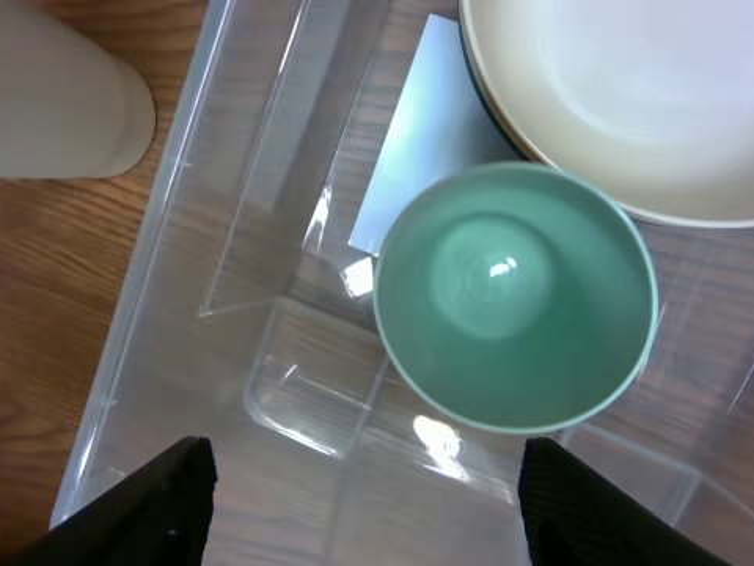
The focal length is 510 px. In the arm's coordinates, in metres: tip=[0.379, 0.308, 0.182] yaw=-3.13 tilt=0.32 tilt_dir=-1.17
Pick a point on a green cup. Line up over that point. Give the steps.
Green cup: at (514, 291)
Going straight down, the gripper lands at: (385, 366)
Gap right in the picture ≈ 0.045 m
Gap up in the picture ≈ 0.018 m
Picture right, in the arm's axes = (cos(yaw), sin(yaw)) = (cos(-3.13), sin(-3.13)) = (-1.000, -0.012)
Picture up, in the arm's axes = (-sin(yaw), cos(yaw)) = (0.012, -1.000)
Move = gap right × picture right + gap up × picture up = 0.045 × (-1.000, -0.012) + 0.018 × (0.012, -1.000) = (-0.045, -0.019) m
Goal = tip + move = (0.379, 0.308) + (-0.045, -0.019) = (0.334, 0.289) m
Distance to move = √((-0.045)² + (-0.019)²) = 0.049 m
Already lined up (within 0.02 m)? 0.049 ≥ 0.02, so no
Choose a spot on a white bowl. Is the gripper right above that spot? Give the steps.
White bowl: at (685, 99)
Going straight down, the gripper lands at: (385, 366)
Gap right in the picture ≈ 0.119 m
Gap up in the picture ≈ 0.095 m
Picture right, in the arm's axes = (cos(yaw), sin(yaw)) = (cos(-3.13), sin(-3.13)) = (-1.000, -0.012)
Picture up, in the arm's axes = (-sin(yaw), cos(yaw)) = (0.012, -1.000)
Move = gap right × picture right + gap up × picture up = 0.119 × (-1.000, -0.012) + 0.095 × (0.012, -1.000) = (-0.118, -0.096) m
Goal = tip + move = (0.379, 0.308) + (-0.118, -0.096) = (0.261, 0.212) m
Distance to move = √((-0.118)² + (-0.096)²) = 0.152 m
Lined up (within 0.02 m)? 0.152 ≥ 0.02, so no
